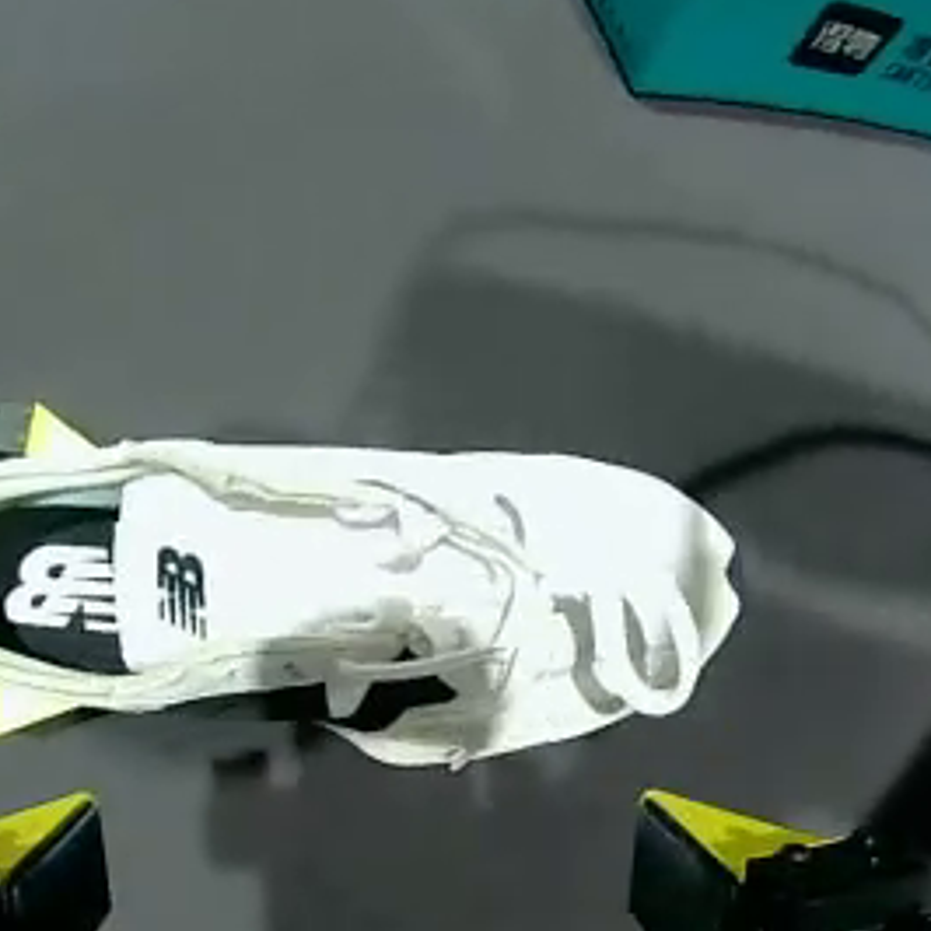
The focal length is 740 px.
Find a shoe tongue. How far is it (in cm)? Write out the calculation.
Location: (208, 575)
Edge pixels: (118, 577), (391, 532)
Size in the image = √((391 − 118)² + (577 − 532)²) = 277 px
Actual size ≈ 7.3 cm
Depth = focal length × actual size ÷ size in the image = 740 × 7.3 ÷ 277 = 19.5 cm
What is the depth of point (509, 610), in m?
0.214
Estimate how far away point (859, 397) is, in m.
0.306
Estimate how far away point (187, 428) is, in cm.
29.4
